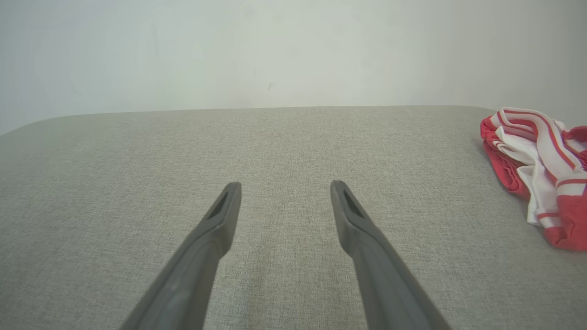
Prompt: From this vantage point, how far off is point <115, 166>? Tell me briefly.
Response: 264 mm.

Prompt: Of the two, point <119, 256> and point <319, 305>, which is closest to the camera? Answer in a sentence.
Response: Point <319, 305> is closest.

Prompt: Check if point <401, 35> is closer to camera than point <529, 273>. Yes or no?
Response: no

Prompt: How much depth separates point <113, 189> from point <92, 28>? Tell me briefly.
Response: By about 299 mm.

